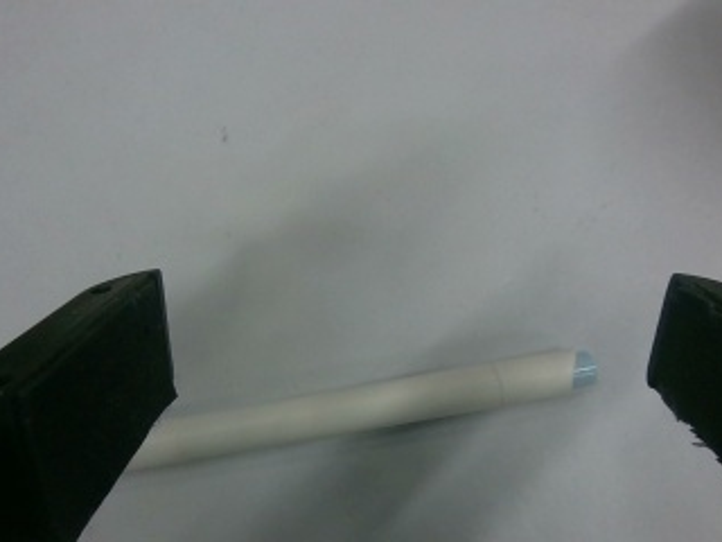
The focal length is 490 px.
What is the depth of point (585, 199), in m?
0.168
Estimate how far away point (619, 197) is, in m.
0.167
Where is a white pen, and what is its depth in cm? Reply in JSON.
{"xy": [359, 405], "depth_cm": 14.0}
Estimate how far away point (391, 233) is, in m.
0.168
